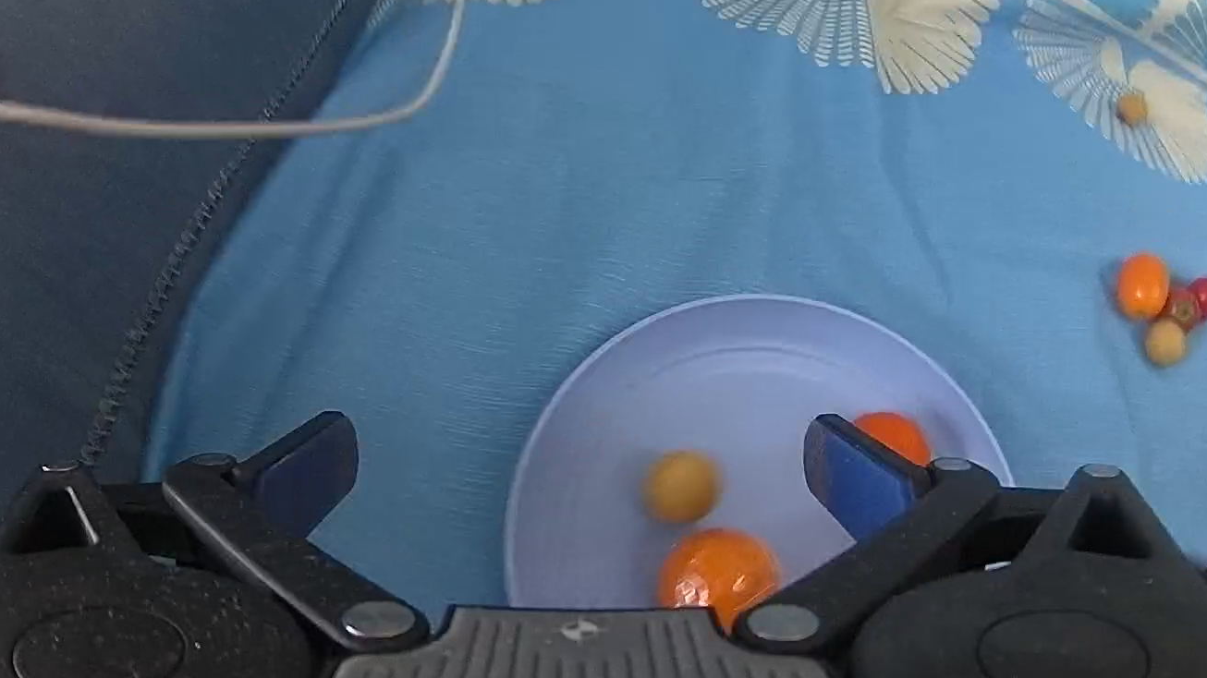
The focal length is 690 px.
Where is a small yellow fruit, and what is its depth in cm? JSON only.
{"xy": [684, 484], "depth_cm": 22.7}
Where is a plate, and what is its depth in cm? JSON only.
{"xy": [730, 376], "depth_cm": 26.1}
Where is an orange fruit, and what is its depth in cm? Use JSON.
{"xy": [725, 572], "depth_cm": 19.2}
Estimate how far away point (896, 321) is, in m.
0.293
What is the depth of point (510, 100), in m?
0.358
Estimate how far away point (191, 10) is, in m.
0.229
